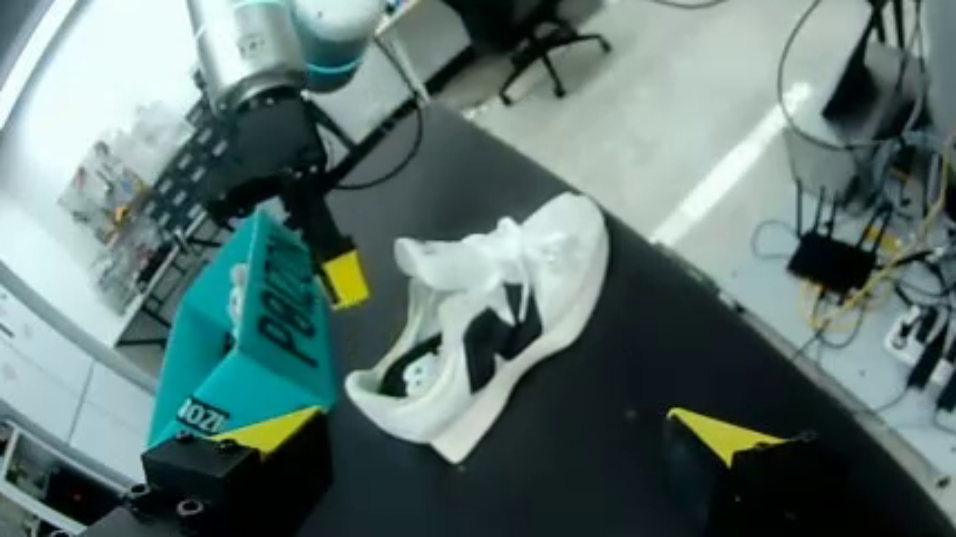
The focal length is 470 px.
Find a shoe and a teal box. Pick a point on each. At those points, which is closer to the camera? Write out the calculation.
Shoe: pixel (500, 301), depth ~ 37.6 cm
Teal box: pixel (226, 379), depth ~ 47.6 cm
Compare the depths: 37.6 < 47.6
Answer: shoe
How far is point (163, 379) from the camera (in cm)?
61.5
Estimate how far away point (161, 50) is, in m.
2.41
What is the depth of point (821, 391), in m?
0.26
